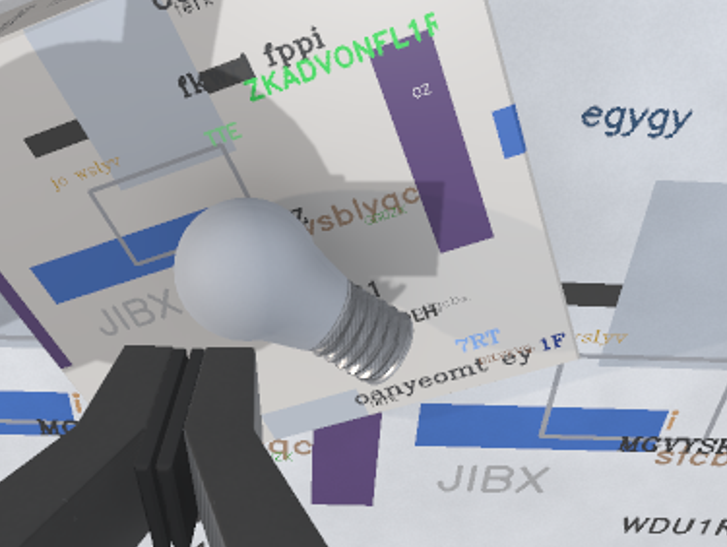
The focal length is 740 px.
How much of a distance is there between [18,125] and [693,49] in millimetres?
146

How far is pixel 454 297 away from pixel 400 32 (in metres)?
0.06

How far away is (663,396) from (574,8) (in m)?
0.13

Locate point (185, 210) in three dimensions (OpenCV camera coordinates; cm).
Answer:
(-3.6, -1.3, 14.9)

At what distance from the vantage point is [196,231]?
0.13 m

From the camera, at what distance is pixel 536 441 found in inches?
9.57

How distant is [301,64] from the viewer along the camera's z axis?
0.13 metres

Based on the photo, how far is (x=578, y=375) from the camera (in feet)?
0.74

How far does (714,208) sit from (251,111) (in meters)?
0.13

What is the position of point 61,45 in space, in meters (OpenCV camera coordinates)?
(-0.054, -0.041, 0.129)

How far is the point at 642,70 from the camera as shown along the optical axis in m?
0.17

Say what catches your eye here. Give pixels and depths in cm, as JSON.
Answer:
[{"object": "box", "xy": [262, 96], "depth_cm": 13.5}, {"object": "bulb", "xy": [284, 289], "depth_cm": 13.1}]

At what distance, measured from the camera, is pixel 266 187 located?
0.480ft

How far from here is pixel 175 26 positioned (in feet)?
0.42

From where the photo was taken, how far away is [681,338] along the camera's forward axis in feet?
0.72
